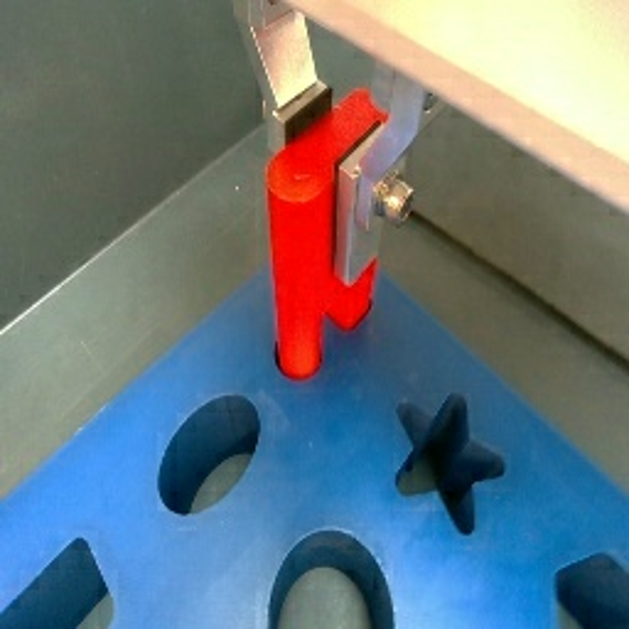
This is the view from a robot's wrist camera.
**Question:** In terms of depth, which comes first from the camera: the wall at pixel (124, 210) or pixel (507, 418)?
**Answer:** Pixel (507, 418).

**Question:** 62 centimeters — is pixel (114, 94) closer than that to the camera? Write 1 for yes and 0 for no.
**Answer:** 1

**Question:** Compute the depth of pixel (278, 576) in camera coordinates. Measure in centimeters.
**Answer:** ~14.1 centimeters.

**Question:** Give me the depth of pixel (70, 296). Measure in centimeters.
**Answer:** ~26.3 centimeters.

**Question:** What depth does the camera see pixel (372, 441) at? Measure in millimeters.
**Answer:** ~162 millimeters.

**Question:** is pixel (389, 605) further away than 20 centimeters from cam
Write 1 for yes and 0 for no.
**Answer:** 0

